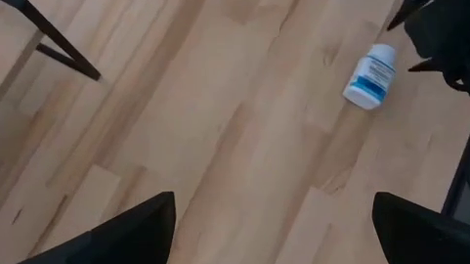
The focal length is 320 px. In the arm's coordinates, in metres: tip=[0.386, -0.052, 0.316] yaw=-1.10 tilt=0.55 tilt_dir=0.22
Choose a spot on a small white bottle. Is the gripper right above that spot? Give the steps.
Small white bottle: at (366, 90)
Going straight down, the gripper lands at: (222, 210)
Offset right in the picture ≈ 0.186 m
Offset up in the picture ≈ 0.157 m
Picture right, in the arm's axes = (cos(yaw), sin(yaw)) = (cos(-1.10), sin(-1.10)) = (0.454, -0.891)
Picture up, in the arm's axes = (-sin(yaw), cos(yaw)) = (0.891, 0.454)
Move = offset right × picture right + offset up × picture up = 0.186 × (0.454, -0.891) + 0.157 × (0.891, 0.454) = (0.224, -0.094) m
New position = tip + move = (0.386, -0.052) + (0.224, -0.094) = (0.610, -0.146) m
Length of the move = √(0.224² + (-0.094)²) = 0.243 m
Lined up (within 0.02 m)? 0.243 ≥ 0.02, so no
